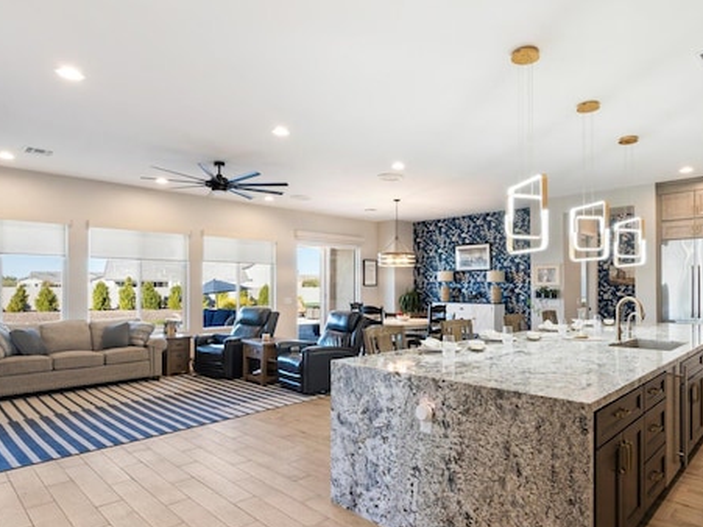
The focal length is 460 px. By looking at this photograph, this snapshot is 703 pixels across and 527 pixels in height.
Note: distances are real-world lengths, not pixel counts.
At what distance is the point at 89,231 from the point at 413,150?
505 centimetres

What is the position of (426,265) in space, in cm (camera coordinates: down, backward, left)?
(7, -1099, -187)

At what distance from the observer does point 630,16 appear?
2.52 metres

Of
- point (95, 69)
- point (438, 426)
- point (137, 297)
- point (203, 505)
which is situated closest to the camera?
point (438, 426)

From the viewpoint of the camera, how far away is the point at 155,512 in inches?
113

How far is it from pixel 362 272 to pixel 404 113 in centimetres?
689

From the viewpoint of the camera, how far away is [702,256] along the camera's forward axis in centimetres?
597

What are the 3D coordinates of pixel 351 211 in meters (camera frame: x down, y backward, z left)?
(-1.08, -9.68, -0.05)

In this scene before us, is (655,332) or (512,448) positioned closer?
(512,448)

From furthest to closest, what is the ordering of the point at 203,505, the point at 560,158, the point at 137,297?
1. the point at 137,297
2. the point at 560,158
3. the point at 203,505

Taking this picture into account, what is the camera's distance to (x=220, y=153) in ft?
18.6

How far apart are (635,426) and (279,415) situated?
3619mm

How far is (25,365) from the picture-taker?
19.6 ft

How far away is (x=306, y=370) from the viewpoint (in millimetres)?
5801

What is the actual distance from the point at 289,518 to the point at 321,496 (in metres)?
0.30

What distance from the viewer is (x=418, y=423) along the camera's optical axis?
2.34 metres

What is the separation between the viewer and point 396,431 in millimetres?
2450

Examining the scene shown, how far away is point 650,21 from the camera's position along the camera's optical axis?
2.55 m

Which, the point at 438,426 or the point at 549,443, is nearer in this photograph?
the point at 549,443

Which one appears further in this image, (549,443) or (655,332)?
(655,332)

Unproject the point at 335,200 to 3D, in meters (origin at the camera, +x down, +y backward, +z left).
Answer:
(-1.14, -8.48, 0.24)

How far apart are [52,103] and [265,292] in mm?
5357

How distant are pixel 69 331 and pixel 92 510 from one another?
4367 millimetres
